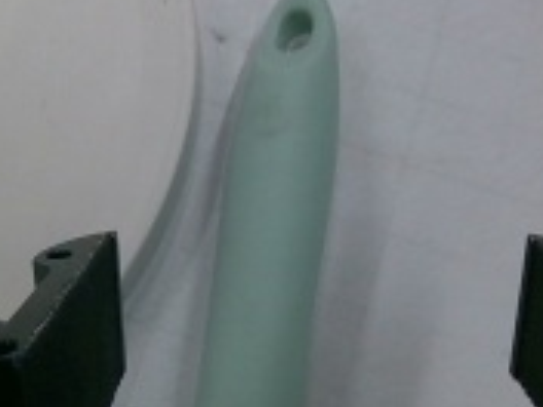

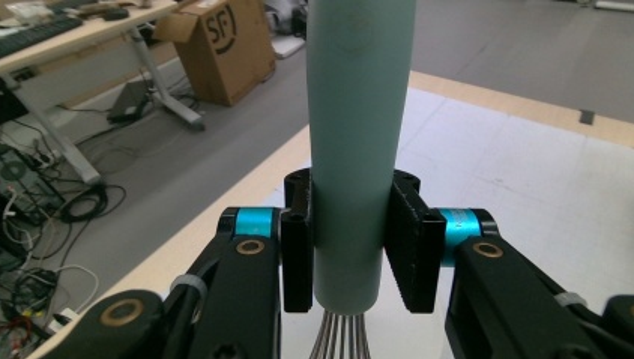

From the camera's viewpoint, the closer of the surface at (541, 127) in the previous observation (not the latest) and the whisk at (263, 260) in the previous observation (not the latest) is the whisk at (263, 260) in the previous observation (not the latest).
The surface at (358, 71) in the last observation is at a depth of 7.3 cm.
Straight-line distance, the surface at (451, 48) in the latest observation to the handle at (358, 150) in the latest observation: 259.0 cm.
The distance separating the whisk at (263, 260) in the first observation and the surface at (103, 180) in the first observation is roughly 4.2 cm.
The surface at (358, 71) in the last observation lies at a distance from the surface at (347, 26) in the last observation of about 1.0 cm.
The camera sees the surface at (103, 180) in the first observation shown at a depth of 15.3 cm.
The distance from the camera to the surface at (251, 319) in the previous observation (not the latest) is 13.9 cm.
